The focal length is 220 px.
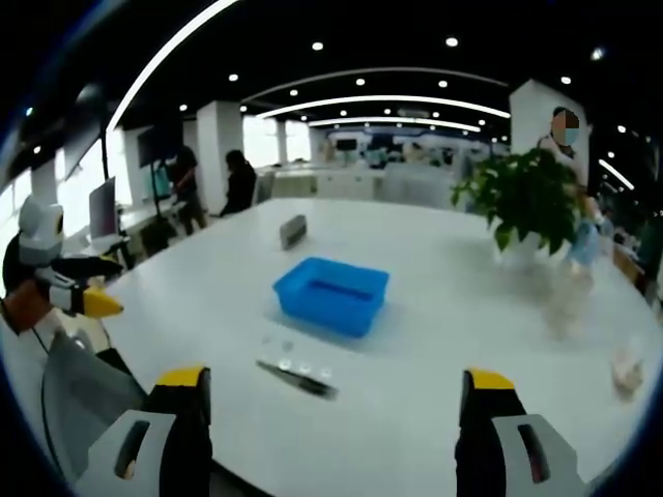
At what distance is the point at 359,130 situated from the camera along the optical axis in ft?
15.844

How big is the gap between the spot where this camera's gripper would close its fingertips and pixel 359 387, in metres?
0.153

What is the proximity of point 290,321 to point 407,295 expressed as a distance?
22.5cm

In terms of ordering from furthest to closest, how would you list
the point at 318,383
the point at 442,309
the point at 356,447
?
the point at 442,309
the point at 318,383
the point at 356,447

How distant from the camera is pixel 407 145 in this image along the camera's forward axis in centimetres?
459.1

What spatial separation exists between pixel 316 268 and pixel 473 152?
214.71 inches

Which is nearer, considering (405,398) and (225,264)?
(405,398)

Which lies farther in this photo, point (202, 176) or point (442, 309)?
point (202, 176)

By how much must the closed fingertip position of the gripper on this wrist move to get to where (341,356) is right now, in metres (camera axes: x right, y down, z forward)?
(0.006, 0.069, 0.165)

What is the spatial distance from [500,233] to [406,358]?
14.81 inches

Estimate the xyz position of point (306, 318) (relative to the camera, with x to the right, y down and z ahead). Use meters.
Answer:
(-0.047, 0.091, 0.355)

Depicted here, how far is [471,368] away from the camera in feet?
0.803

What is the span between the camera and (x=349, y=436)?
185mm

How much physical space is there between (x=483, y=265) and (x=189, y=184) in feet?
8.203

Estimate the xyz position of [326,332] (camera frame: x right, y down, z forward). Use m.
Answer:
(-0.012, 0.108, 0.332)

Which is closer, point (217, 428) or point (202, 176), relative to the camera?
point (217, 428)

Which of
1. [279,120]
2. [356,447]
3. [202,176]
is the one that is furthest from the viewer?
[279,120]

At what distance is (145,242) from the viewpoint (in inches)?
74.12

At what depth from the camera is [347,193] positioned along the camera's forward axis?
2644 mm

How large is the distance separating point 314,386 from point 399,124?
18.816 ft

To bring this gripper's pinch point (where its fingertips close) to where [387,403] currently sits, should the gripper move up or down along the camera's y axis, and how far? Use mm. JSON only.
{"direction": "down", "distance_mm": 106}

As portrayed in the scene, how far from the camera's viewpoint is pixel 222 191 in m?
3.388

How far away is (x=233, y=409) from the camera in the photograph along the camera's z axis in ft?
0.679

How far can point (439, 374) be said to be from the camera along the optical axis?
247 mm

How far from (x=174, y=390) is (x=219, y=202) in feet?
13.744

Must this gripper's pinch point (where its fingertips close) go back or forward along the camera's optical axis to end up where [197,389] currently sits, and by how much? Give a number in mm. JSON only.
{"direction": "back", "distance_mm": 52}

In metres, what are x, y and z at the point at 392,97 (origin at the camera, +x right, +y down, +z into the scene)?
(1.125, -3.249, 3.291)
